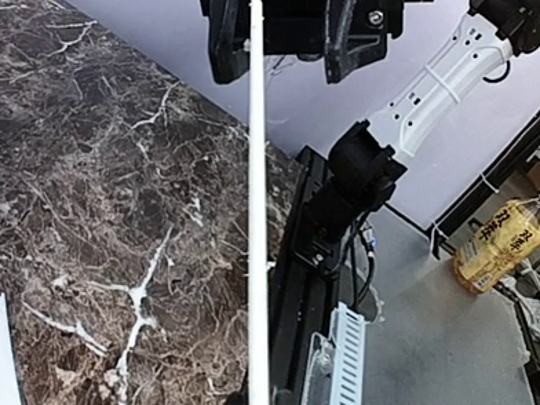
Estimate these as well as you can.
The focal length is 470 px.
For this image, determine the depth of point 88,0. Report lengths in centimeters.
75.7
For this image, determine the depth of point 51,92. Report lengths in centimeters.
49.0
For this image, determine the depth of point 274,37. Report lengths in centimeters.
22.3
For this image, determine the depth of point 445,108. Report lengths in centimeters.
50.7
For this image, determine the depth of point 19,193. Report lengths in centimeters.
36.9
